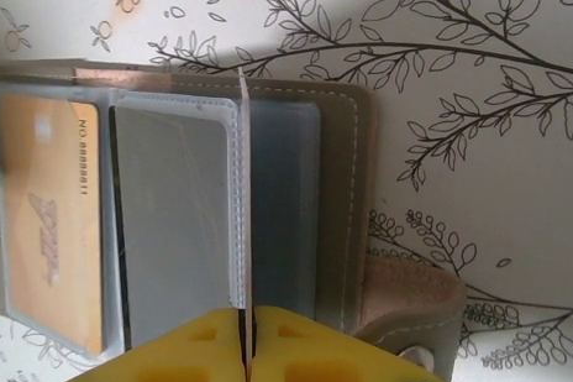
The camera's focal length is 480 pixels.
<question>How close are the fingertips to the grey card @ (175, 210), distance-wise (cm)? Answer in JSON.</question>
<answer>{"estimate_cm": 4.5}</answer>
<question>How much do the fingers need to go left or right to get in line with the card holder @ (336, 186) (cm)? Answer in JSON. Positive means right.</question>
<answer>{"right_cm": 2.2}</answer>
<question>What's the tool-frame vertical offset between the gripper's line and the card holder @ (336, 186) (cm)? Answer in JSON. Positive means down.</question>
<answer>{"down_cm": -1.5}</answer>
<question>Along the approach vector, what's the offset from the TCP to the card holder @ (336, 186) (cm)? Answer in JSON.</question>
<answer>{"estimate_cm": 3.1}</answer>
